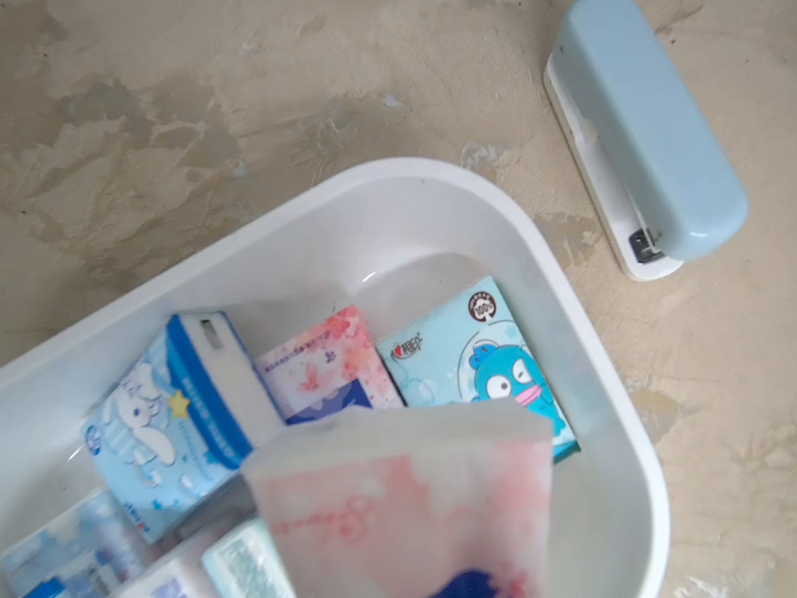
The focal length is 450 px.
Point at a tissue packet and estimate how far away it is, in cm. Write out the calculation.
Position in the image: (401, 500)
Opposite edges: (294, 588), (545, 588)
Size in pixels = 545 − 294 = 251 px
Physical size ≈ 3.8 cm
Depth = focal length × physical size ÷ size in pixels = 450 × 3.8 ÷ 251 = 6.8 cm
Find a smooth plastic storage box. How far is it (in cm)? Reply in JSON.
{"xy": [401, 229], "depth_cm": 16.8}
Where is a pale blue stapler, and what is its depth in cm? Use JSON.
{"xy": [657, 171], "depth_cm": 15.6}
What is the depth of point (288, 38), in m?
0.196
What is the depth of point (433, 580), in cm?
6.5
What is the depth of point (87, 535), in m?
0.164
